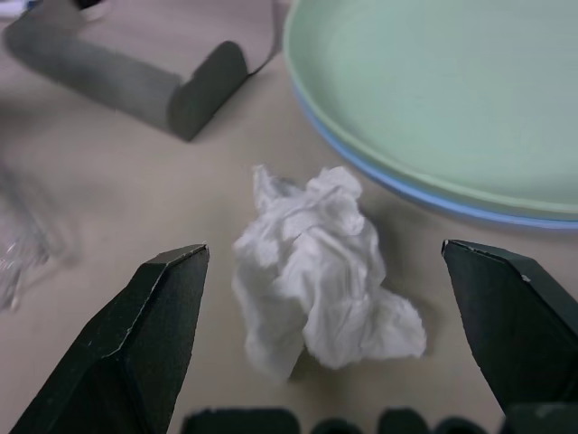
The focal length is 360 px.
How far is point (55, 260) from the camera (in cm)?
15.6
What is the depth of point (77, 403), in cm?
5.3
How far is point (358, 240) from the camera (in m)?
0.110
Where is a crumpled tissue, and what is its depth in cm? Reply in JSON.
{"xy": [316, 268], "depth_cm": 10.4}
